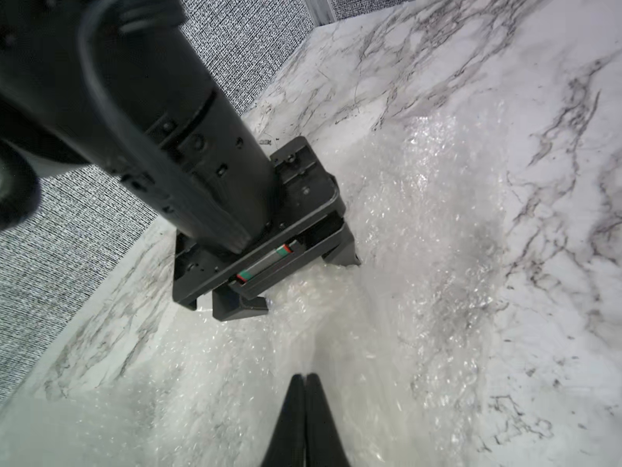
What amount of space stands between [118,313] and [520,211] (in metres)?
0.458

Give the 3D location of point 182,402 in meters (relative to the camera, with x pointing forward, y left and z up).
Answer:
(0.226, 0.115, -0.141)

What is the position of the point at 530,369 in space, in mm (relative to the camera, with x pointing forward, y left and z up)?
(135, -110, -64)

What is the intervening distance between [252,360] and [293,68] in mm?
457

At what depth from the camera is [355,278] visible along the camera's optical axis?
0.206 metres

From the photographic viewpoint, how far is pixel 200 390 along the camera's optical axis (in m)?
0.223

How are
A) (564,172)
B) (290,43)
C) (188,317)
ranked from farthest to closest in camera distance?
(290,43) > (188,317) > (564,172)

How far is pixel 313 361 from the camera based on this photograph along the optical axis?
0.620 ft

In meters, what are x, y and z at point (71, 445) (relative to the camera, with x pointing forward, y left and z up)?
(0.267, 0.260, -0.214)

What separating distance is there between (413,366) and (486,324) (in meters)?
0.047

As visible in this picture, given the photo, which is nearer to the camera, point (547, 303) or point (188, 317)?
point (547, 303)

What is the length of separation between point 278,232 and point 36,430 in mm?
443

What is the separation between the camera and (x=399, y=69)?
0.314 m

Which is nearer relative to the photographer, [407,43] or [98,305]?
[407,43]

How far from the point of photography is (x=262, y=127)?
1.362 ft

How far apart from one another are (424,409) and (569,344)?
0.077 meters

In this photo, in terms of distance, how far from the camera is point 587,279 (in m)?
0.143

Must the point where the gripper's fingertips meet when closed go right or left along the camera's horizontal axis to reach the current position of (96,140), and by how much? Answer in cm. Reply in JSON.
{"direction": "left", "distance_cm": 6.4}

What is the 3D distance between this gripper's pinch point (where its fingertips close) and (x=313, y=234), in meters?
0.068

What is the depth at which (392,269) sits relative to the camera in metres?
0.195

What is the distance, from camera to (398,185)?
0.230 meters

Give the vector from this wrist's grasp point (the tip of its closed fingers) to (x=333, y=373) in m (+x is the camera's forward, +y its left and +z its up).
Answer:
(0.083, -0.019, -0.037)

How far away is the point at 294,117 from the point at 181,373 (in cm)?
32.9

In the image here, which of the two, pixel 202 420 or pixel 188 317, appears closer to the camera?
pixel 202 420

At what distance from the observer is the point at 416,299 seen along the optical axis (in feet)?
0.579

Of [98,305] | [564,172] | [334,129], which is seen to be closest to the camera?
[564,172]

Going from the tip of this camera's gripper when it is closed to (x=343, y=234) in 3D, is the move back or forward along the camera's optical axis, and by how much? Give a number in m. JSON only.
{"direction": "forward", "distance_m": 0.047}
